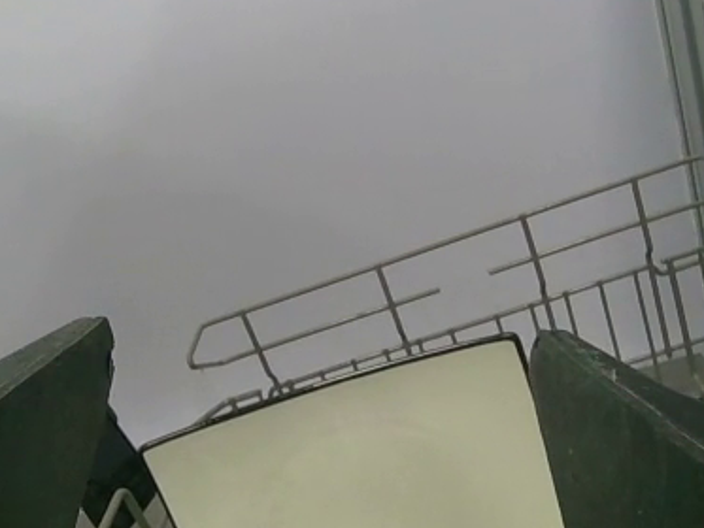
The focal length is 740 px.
distant one of the surface at (597, 527), the surface at (278, 16): The surface at (278, 16).
the surface at (427, 330) or the surface at (316, 415) farther away: The surface at (427, 330).
camera range to the surface at (82, 181): 76 cm.
the surface at (597, 527) ↔ the surface at (270, 464) distance: 31 cm.
depth at the surface at (270, 464): 40 cm.
the surface at (569, 155) distance from lens: 74 cm.
Euclidean the surface at (569, 155)–the surface at (82, 181): 50 cm.
